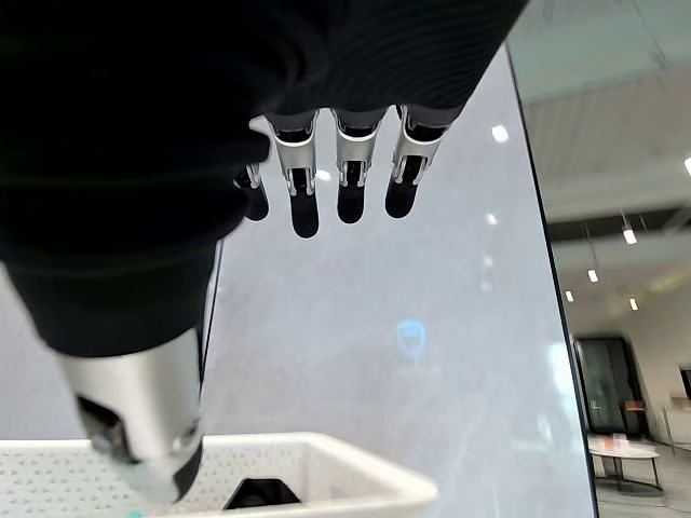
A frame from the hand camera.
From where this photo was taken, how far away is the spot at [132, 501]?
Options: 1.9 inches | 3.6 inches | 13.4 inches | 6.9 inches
13.4 inches
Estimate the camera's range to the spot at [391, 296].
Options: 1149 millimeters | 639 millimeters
639 millimeters
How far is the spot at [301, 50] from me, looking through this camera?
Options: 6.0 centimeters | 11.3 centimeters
6.0 centimeters
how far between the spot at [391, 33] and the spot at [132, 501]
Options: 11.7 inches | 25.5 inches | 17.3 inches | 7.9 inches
17.3 inches
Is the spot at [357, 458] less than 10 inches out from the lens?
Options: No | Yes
No
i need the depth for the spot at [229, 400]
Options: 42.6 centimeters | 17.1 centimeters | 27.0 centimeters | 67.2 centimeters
67.2 centimeters
